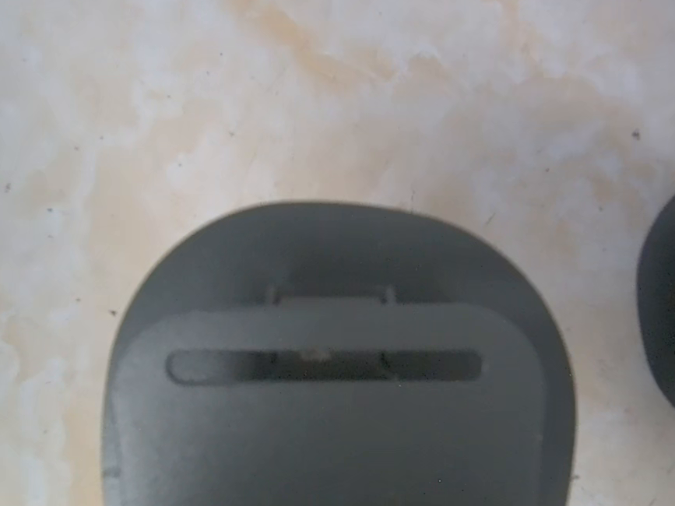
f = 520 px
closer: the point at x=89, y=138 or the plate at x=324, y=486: the plate at x=324, y=486
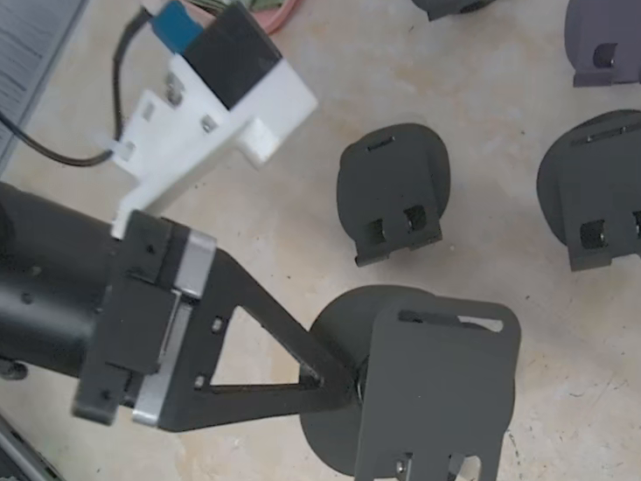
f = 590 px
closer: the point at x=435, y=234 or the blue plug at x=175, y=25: the blue plug at x=175, y=25
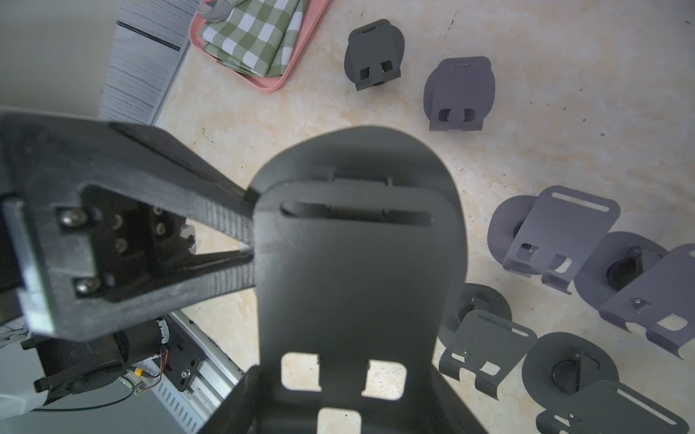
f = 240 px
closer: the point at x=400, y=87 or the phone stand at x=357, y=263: the phone stand at x=357, y=263
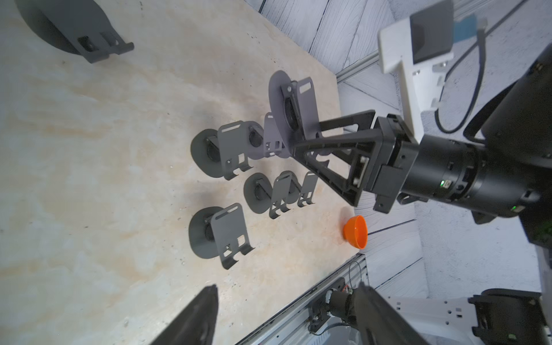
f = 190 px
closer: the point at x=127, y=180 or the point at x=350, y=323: the point at x=127, y=180
